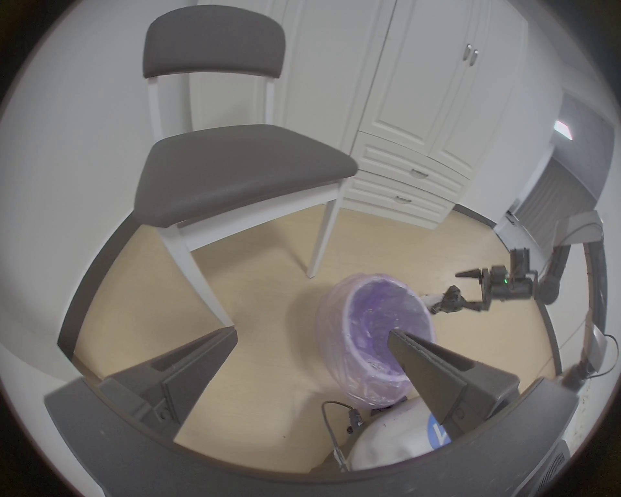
Q1. Tell me how far into the scene point (164, 219) sits, measured from the camera. Measure in mm. Digits only.
A1. 135

Q2. Could you estimate how far point (167, 275) is from the camera, in mm? Digits only.
A2. 504

Q3. What distance separates point (251, 381) from the camera, in mm? Digits only.
A3. 367

Q4. Which one is closer up, point (280, 170) or point (282, 280)?
A4. point (280, 170)

Q5. Camera-to-point (216, 280) range, in mm? Digits only.
A5. 545

Q6. Quick check: how far is point (251, 381) from point (390, 171), in mm? Digits only.
A6. 1038

Q7. How far back from the lens is point (390, 171), in mm? Digits only.
A7. 774

